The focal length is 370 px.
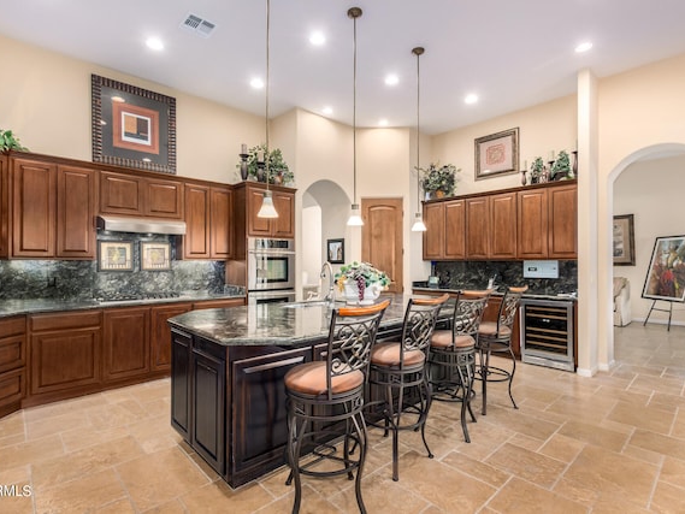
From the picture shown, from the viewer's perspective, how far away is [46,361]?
11.1 feet

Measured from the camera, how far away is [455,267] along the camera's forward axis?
20.9 feet

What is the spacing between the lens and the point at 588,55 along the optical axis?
4.16 metres

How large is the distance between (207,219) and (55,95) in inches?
81.0

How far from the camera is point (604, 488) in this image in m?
2.29

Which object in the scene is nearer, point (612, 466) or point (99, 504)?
point (99, 504)

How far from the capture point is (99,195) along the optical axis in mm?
3967

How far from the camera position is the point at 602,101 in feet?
15.3

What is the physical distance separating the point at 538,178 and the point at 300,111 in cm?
357

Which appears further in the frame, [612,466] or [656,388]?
[656,388]

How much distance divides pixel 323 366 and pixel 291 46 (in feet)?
11.0

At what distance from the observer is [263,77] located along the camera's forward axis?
179 inches

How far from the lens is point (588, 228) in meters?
4.45

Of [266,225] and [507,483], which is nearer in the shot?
[507,483]

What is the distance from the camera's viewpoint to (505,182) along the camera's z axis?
5.79 m

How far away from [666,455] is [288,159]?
514 centimetres

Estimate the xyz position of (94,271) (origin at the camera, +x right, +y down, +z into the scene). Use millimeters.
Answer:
(-2891, 168, 4180)

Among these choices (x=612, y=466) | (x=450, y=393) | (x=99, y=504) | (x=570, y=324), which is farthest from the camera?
(x=570, y=324)

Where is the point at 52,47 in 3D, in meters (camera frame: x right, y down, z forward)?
(-3.09, -2.23, 3.81)

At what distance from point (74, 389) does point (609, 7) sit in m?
6.18

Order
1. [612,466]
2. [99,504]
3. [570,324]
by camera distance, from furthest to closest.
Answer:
[570,324], [612,466], [99,504]

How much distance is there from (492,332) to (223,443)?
8.14 ft

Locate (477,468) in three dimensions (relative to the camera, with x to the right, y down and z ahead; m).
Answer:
(0.90, 1.41, 2.47)
